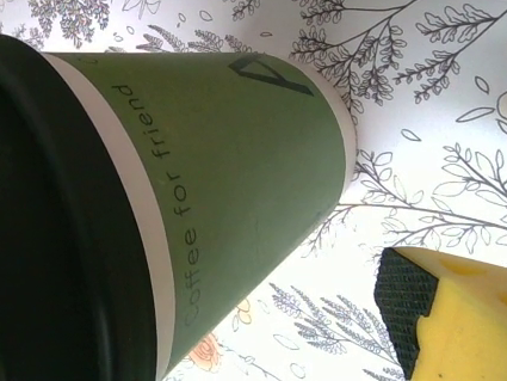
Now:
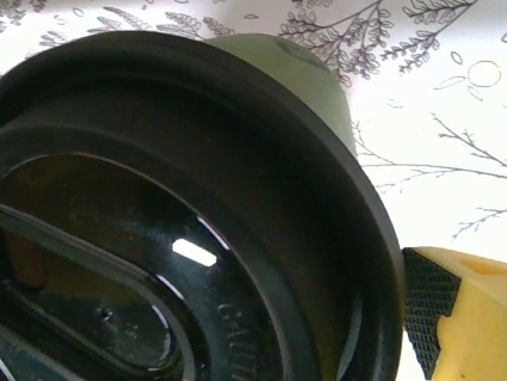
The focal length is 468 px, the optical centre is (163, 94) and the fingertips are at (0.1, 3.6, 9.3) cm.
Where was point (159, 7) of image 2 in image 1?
[189, 25]
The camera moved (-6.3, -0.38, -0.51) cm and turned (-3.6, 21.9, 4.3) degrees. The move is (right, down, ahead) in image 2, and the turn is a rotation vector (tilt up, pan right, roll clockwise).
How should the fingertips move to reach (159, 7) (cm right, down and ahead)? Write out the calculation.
Same point in image 1: (189, 25)
Lens distortion: small
Corrected for the turn = (189, 25) rotated by (3.6, -21.9, -4.3) degrees = (-3, -5)
Parallax in x = -3 − 159 = -162 px
Pixels from centre = -3 − 163 = -166 px
Depth = (focal length × move right − pixels from centre × move ahead) / parallax = (468 × (-6.3) − (-166) × (-0.51)) / (-162) = (-2948.4 − 84.66) / (-162) = -3033.06 / (-162) = 18.7 cm
Right of the camera = (x − centre x) × depth / focal length = (159 − 163) × 18.7 / 468 = -0.2 cm
Down from the camera = (y − centre y) × depth / focal length = (7 − 94) × 18.7 / 468 = -3.5 cm
Offset = (right, down, depth) − fingertips = (-0.2, -3.5, 18.7) − (0.1, 3.6, 9.3) = (-0.3, -7.1, 9.4) cm
Between the fingers? no
